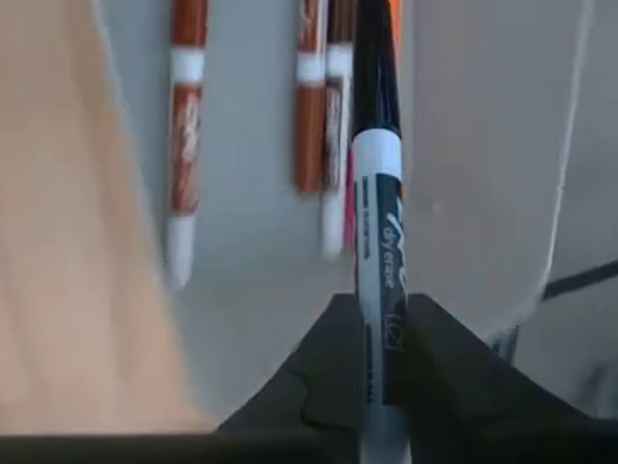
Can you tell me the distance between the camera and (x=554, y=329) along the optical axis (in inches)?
79.38

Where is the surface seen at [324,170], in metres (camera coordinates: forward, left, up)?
(0.242, -0.007, 0.027)

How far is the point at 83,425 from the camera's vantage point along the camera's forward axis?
0.805 ft

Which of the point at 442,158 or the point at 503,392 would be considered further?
the point at 442,158

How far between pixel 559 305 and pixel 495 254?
1.969 metres

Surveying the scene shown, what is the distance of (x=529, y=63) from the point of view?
19.1cm

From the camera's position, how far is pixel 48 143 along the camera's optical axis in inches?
7.86

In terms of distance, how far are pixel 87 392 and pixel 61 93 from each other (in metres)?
0.127

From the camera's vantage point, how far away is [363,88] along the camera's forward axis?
0.115 m

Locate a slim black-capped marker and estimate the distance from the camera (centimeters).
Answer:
(376, 173), 10.5 centimeters

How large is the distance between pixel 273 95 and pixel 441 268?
0.343ft

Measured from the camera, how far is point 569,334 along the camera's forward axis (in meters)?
2.069

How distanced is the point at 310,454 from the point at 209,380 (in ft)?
0.696

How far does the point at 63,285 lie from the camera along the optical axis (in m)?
0.220

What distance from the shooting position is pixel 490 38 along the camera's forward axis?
19.7cm

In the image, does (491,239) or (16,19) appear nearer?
(16,19)

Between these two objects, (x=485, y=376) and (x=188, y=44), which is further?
(x=188, y=44)

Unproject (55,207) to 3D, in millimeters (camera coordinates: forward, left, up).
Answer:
(209, 96, 9)
